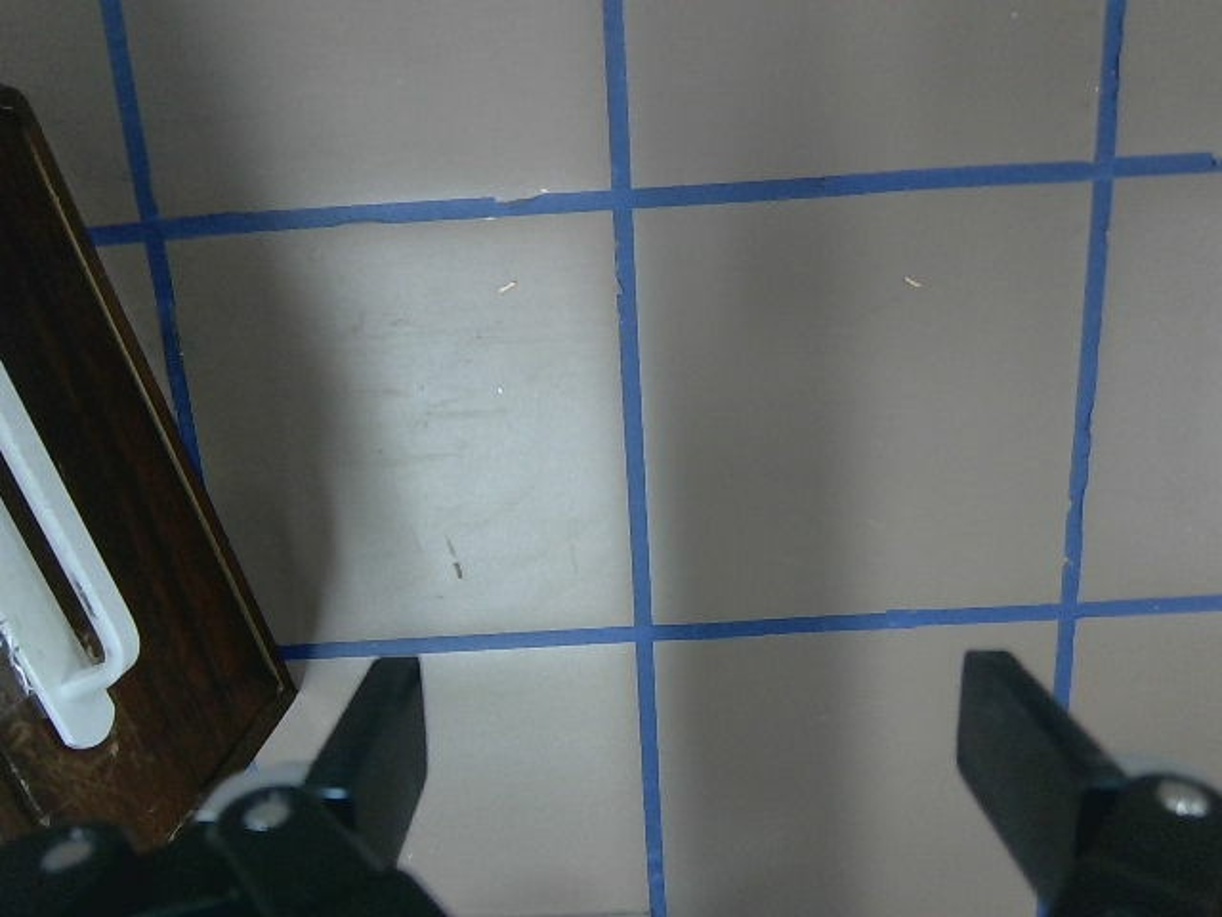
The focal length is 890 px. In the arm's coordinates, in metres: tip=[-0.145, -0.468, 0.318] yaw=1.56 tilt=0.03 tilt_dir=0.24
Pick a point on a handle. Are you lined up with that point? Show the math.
Handle: at (48, 658)
Where the gripper would land: (657, 389)
Error right in the image ≈ -0.230 m
Error up in the image ≈ -0.070 m
Image right, in the arm's axes = (cos(yaw), sin(yaw)) = (cos(1.56), sin(1.56)) = (0.011, 1.000)
Image up, in the arm's axes = (-sin(yaw), cos(yaw)) = (-1.000, 0.011)
Move = error right × image right + error up × image up = -0.230 × (0.011, 1.000) + (-0.070) × (-1.000, 0.011) = (0.067, -0.231) m
Goal = tip + move = (-0.145, -0.468) + (0.067, -0.231) = (-0.078, -0.699) m
Distance to move = √(0.067² + (-0.231)²) = 0.241 m
Lined up (within 0.02 m)? 0.241 ≥ 0.02, so no
